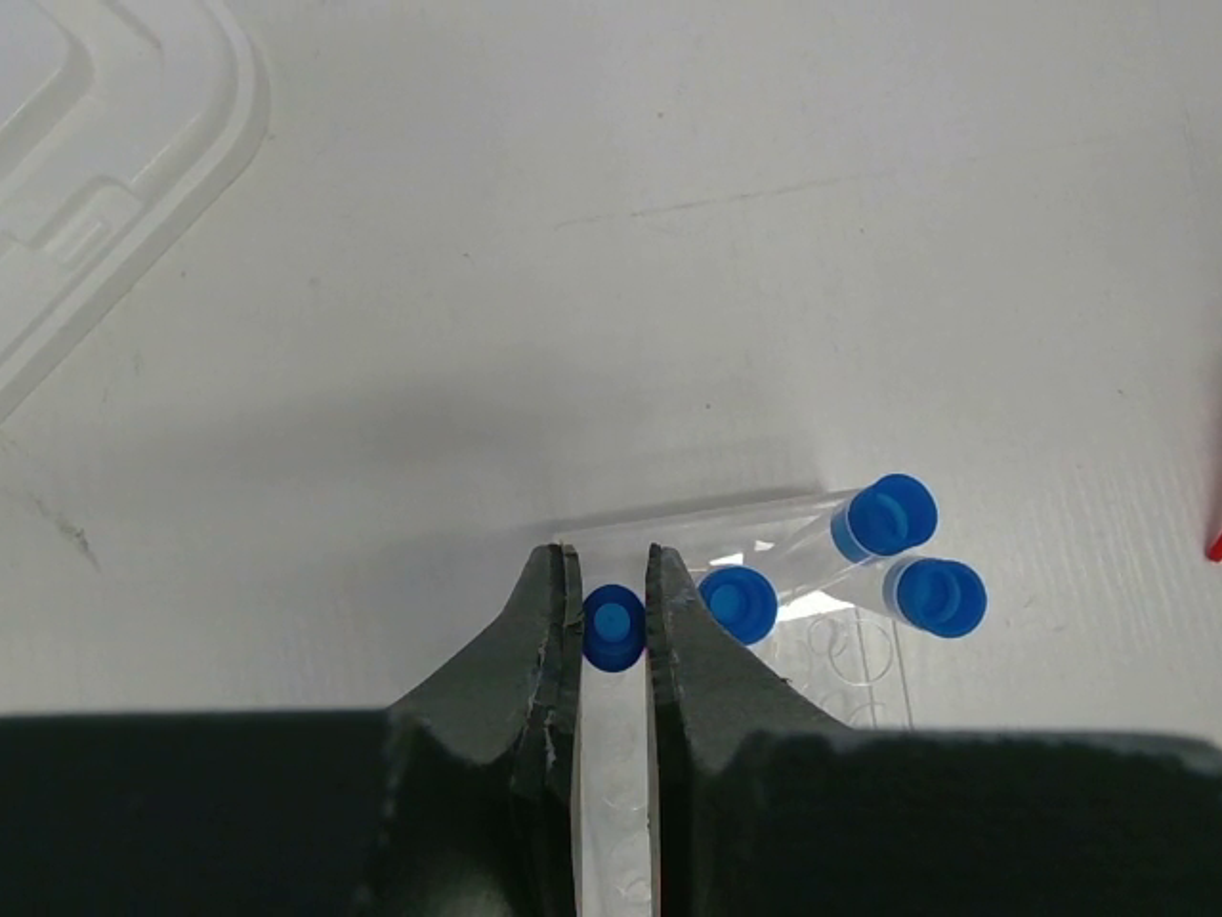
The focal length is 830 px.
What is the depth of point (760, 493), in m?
0.224
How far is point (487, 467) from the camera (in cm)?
22.2
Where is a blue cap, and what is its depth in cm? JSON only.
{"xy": [739, 597], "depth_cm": 13.4}
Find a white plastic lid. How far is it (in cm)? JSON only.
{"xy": [42, 125], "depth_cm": 21.3}
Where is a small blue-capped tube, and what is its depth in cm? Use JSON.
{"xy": [615, 612], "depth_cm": 12.1}
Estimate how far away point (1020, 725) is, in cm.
22.0
